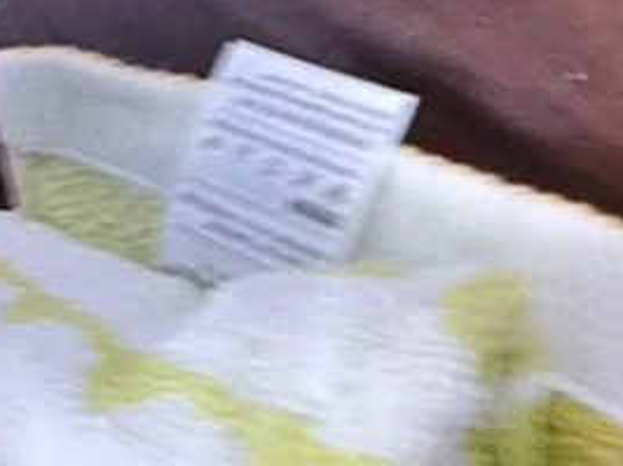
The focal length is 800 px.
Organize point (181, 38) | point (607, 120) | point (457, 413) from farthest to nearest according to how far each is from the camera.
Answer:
point (181, 38), point (607, 120), point (457, 413)

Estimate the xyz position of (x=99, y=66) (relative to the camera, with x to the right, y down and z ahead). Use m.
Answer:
(-0.034, -0.027, 0.123)

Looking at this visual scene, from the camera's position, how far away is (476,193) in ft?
0.312

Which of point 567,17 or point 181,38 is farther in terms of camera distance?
point 181,38

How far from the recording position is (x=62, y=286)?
11.2 centimetres

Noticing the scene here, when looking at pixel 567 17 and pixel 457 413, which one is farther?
pixel 567 17

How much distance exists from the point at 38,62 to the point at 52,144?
0.015 m

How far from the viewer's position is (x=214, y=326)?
95mm

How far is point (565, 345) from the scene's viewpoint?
0.086m

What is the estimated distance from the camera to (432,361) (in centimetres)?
8.0

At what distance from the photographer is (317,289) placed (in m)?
0.092

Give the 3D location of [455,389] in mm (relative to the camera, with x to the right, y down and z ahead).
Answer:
(14, 16, 78)

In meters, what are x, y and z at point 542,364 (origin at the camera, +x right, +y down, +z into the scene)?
(0.026, 0.015, 0.086)

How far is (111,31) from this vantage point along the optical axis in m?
0.149

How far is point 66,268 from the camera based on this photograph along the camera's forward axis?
115 mm

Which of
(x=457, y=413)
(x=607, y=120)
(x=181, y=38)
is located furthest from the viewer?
(x=181, y=38)

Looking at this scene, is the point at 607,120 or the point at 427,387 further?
the point at 607,120

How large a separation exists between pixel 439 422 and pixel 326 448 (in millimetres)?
12

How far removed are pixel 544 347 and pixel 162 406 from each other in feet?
0.146

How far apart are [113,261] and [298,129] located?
0.114ft

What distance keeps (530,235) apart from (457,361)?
0.020 metres

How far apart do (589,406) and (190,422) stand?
45mm

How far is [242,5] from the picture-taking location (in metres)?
0.133
